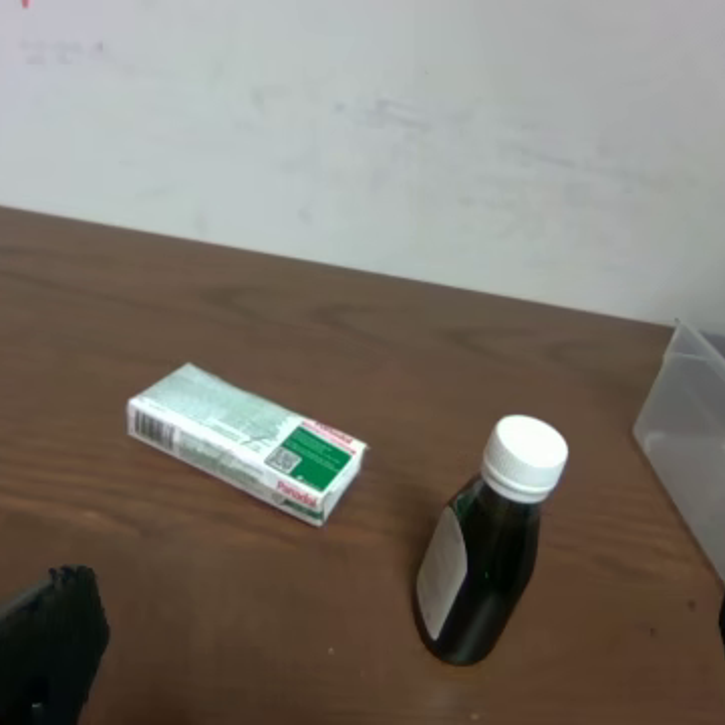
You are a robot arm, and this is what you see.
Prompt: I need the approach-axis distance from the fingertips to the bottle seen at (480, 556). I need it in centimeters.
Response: Something like 13.0 cm.

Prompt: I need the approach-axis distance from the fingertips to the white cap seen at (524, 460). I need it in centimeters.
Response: Something like 13.1 cm.

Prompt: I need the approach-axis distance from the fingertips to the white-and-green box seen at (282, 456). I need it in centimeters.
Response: Something like 20.9 cm.

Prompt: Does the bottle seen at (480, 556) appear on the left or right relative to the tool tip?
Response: Should be right.

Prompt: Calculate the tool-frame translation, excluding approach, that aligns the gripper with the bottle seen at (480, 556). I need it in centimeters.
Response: In the gripper's frame, pointing the fingers straight at the bottle seen at (480, 556) calls for a shift of 3.4 cm to the right and 11.2 cm down.

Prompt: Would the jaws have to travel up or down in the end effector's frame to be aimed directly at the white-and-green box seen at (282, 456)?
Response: Move the gripper down.

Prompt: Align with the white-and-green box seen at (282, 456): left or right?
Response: Pretty sure it's left.

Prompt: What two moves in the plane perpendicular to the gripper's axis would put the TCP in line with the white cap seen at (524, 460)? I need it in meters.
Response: It's 0.048 m to the right and 0.066 m down.

